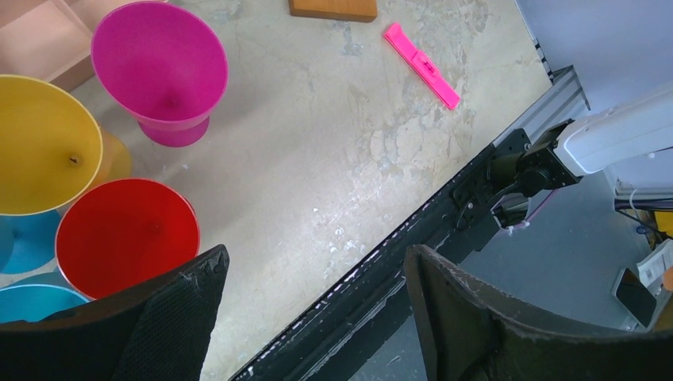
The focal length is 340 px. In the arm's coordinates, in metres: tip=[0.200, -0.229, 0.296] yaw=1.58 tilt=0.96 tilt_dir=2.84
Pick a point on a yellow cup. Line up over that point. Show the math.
Yellow cup: at (62, 155)
Spot straight below the gripper: (239, 227)
Gap right in the picture ≈ -0.159 m
Gap up in the picture ≈ 0.066 m
Picture right, in the arm's axes = (cos(yaw), sin(yaw)) = (cos(1.58), sin(1.58)) = (-0.009, 1.000)
Picture up, in the arm's axes = (-sin(yaw), cos(yaw)) = (-1.000, -0.009)
Move = gap right × picture right + gap up × picture up = -0.159 × (-0.009, 1.000) + 0.066 × (-1.000, -0.009) = (-0.065, -0.160) m
Goal = tip + move = (0.200, -0.229) + (-0.065, -0.160) = (0.135, -0.389) m
Distance to move = √((-0.065)² + (-0.160)²) = 0.173 m
Lined up already (within 0.02 m)? 0.173 ≥ 0.02, so no
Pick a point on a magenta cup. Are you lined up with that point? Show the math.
Magenta cup: at (157, 51)
Spot straight below the gripper: (239, 227)
Gap right in the picture ≈ -0.083 m
Gap up in the picture ≈ 0.147 m
Picture right, in the arm's axes = (cos(yaw), sin(yaw)) = (cos(1.58), sin(1.58)) = (-0.009, 1.000)
Picture up, in the arm's axes = (-sin(yaw), cos(yaw)) = (-1.000, -0.009)
Move = gap right × picture right + gap up × picture up = -0.083 × (-0.009, 1.000) + 0.147 × (-1.000, -0.009) = (-0.146, -0.084) m
Goal = tip + move = (0.200, -0.229) + (-0.146, -0.084) = (0.054, -0.313) m
Distance to move = √((-0.146)² + (-0.084)²) = 0.168 m
Lined up (within 0.02 m)? 0.168 ≥ 0.02, so no
